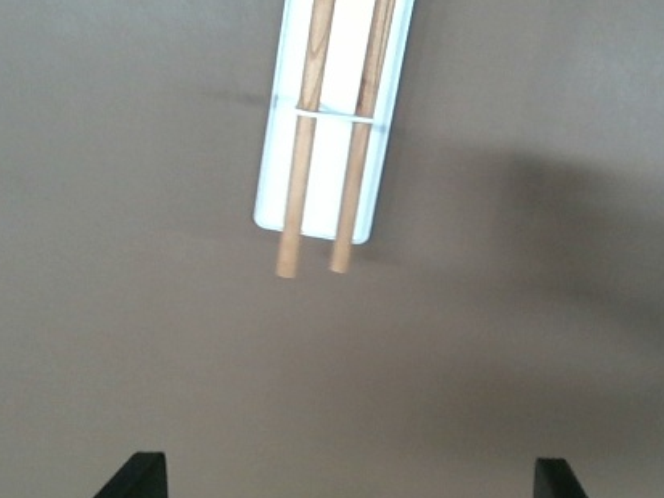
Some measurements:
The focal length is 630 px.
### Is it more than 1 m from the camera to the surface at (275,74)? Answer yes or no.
No

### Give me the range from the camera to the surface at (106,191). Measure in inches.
Approx. 23.0 in

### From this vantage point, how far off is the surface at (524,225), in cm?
Approx. 58.5 cm

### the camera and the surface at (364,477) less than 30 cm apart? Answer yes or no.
No

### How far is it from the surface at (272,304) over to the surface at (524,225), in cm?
Approx. 25.5 cm

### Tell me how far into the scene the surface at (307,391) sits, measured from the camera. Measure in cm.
Approx. 63.9 cm

